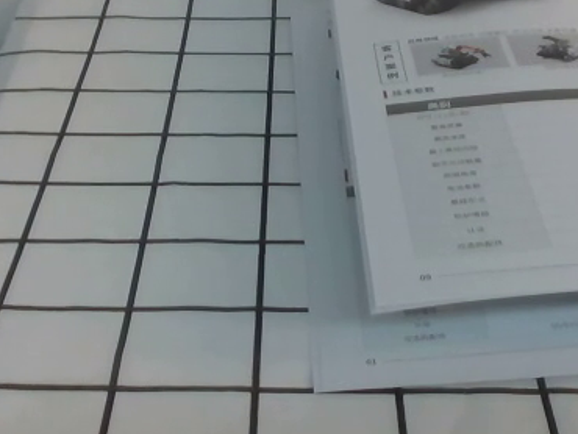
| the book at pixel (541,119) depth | 38.1 cm |
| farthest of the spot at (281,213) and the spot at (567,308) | The spot at (281,213) |
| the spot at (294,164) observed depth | 43.6 cm |
